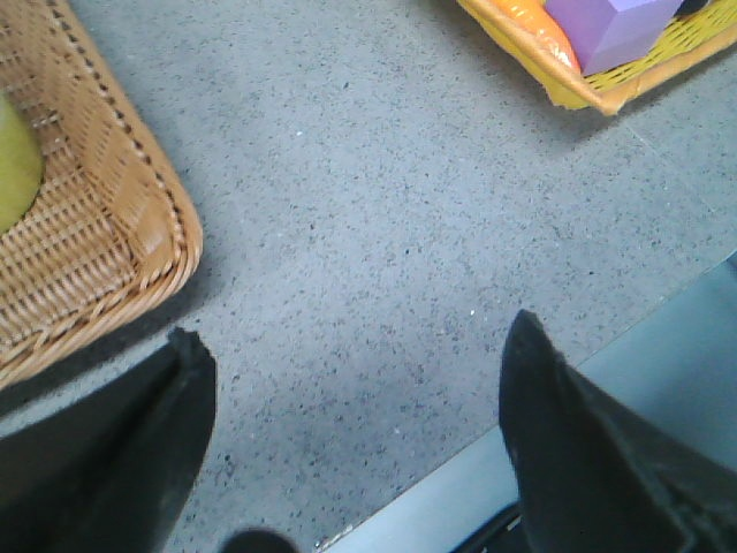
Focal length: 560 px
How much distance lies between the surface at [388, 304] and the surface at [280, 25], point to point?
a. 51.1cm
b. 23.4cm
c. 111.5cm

b

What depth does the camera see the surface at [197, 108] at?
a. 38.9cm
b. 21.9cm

a

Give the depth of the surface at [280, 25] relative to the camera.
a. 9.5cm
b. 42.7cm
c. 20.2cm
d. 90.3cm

b

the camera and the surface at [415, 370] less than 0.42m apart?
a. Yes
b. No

a

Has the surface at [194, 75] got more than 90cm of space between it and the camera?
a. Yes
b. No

b

